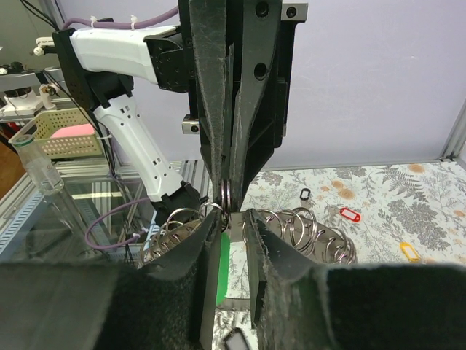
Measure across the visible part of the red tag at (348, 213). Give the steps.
Actual size: about 4.8 cm
Edges: (340, 209), (359, 219)
Size in the image = sqrt((359 - 340)^2 + (219 - 209)^2) = 21 px
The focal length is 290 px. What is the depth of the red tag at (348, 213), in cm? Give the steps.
Distance = focal length * actual size / size in the image = 290 * 4.8 / 21 = 66.3 cm
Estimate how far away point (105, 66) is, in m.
0.394
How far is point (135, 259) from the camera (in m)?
0.620
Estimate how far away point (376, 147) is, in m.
0.854
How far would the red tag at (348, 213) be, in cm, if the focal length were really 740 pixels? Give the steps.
Distance = focal length * actual size / size in the image = 740 * 4.8 / 21 = 169.1 cm
